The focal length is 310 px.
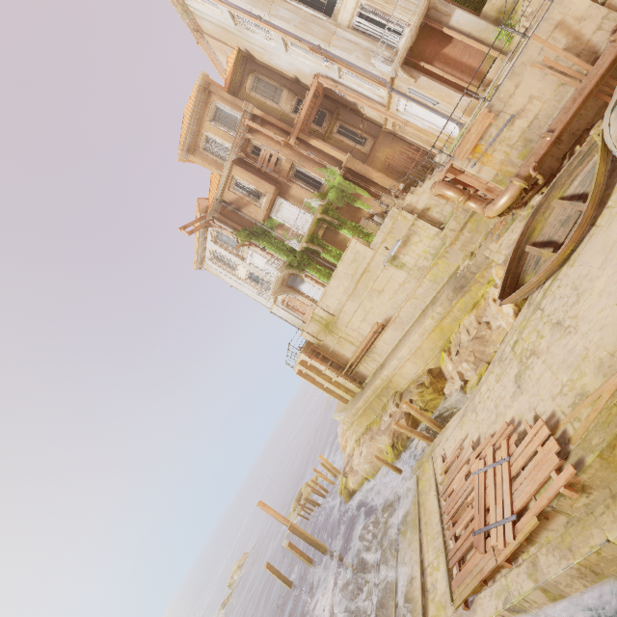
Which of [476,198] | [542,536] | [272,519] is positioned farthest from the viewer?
[272,519]

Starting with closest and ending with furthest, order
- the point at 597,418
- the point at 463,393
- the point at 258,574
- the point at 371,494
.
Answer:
the point at 597,418
the point at 463,393
the point at 371,494
the point at 258,574

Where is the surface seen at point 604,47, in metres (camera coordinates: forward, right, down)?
(9.66, 9.28, -8.16)

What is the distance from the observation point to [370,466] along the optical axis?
1906cm

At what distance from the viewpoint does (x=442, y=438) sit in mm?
13547

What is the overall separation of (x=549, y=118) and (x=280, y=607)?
34996 millimetres

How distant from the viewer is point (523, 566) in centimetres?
704

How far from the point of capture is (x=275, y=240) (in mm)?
24844

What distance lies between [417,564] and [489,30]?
891 inches

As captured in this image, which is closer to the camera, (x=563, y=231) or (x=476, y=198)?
(x=563, y=231)

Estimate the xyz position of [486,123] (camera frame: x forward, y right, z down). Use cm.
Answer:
(1104, 636, -661)

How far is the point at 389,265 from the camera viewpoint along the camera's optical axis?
1756 cm

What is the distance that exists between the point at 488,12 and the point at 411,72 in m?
3.77

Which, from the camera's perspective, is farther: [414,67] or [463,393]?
[414,67]

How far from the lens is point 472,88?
597 inches

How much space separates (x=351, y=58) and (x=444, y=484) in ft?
68.2

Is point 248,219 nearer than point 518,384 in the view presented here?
No

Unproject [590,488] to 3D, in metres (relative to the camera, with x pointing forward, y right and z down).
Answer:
(6.33, 5.79, 3.69)

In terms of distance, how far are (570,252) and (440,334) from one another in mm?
7405

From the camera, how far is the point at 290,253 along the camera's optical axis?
81.0 ft

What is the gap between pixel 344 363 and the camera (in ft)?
71.6

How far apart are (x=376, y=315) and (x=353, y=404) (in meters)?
6.82

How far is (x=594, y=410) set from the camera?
6562 mm
